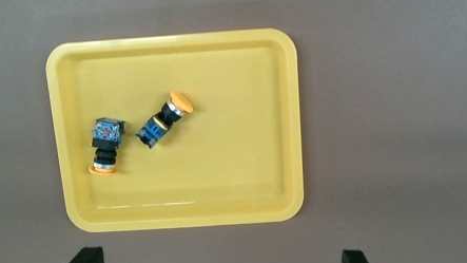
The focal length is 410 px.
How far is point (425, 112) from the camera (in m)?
0.570
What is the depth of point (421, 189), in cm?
58.7
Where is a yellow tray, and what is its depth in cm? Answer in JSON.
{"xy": [225, 167], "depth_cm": 58.6}
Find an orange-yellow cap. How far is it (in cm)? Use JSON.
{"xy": [178, 98], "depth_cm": 54.3}
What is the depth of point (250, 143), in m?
0.580
